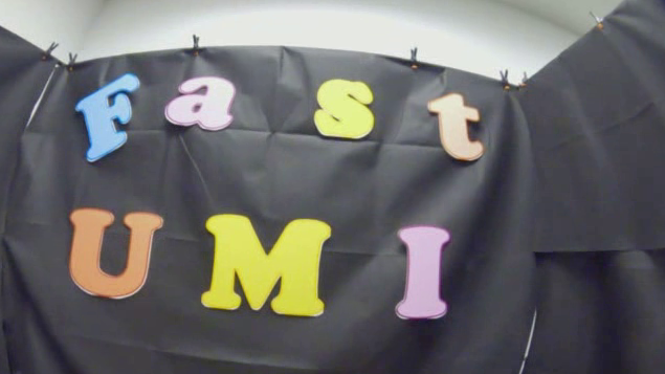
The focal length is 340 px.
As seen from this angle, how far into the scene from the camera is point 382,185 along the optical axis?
3.329 ft

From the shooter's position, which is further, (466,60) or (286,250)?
(466,60)

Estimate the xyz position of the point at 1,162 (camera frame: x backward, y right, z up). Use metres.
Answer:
(-0.751, -1.122, 0.186)

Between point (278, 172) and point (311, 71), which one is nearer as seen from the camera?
point (278, 172)

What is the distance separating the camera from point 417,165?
1.038 m

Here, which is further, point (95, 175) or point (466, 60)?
point (466, 60)

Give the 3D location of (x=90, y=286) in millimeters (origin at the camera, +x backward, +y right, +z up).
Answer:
(-787, -729, -321)

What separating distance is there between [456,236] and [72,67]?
66.67 inches

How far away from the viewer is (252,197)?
3.153ft

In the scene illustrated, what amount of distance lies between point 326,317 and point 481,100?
1.028 meters

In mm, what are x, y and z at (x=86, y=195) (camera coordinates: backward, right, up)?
(-900, -798, 7)

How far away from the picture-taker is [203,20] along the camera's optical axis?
1.217 meters

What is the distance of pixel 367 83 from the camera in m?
1.135

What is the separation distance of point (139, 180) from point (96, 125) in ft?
1.123

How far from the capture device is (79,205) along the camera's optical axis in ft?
2.897

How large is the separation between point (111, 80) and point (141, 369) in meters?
1.229

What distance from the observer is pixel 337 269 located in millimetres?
924

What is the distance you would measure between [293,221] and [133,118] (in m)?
0.700

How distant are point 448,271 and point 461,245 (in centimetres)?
9.9

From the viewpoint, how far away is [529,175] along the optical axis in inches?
40.55

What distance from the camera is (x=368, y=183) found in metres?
1.014
